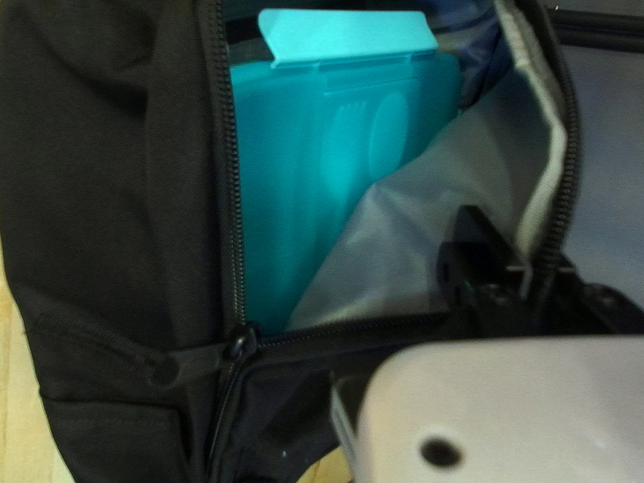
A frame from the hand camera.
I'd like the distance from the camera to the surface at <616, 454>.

Looks like 2.5 in.

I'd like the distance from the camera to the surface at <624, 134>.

Looks like 27.2 in.

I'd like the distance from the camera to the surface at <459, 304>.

Looks like 5.3 in.

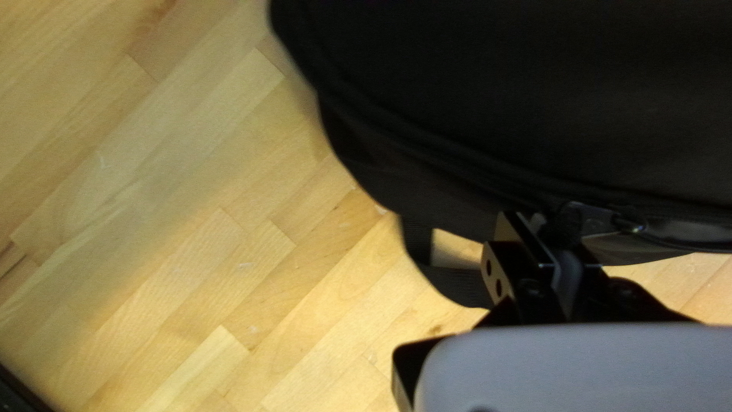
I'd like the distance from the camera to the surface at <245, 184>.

Looks like 10.6 in.

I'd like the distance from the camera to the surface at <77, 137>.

Looks like 10.4 in.

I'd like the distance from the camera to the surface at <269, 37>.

Looks like 10.5 in.

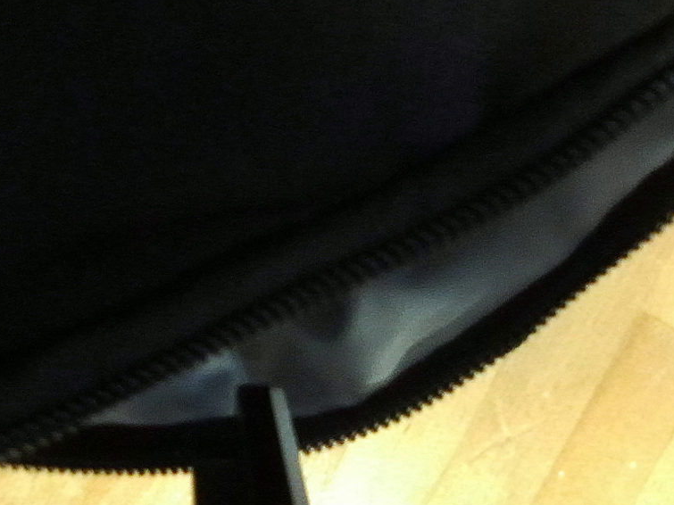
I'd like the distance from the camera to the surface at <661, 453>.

Looks like 10.6 in.

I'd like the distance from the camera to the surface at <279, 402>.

Looks like 5.4 in.

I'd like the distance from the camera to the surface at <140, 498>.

Looks like 8.6 in.

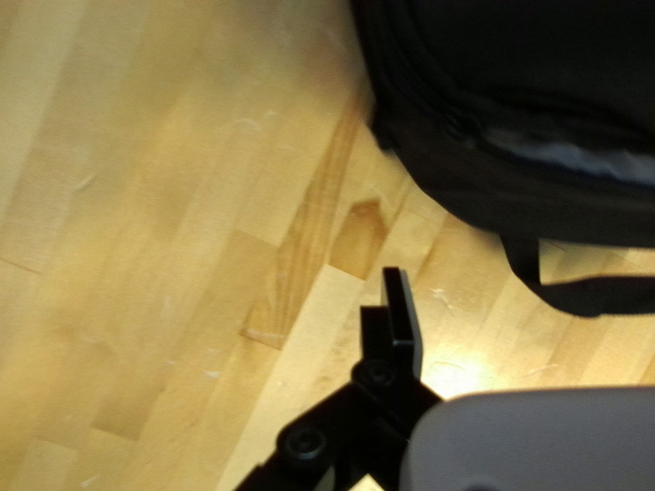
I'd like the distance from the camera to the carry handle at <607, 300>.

Looks like 11.7 in.

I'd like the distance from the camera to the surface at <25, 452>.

Looks like 11.0 in.

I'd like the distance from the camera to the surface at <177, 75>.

Looks like 10.1 in.

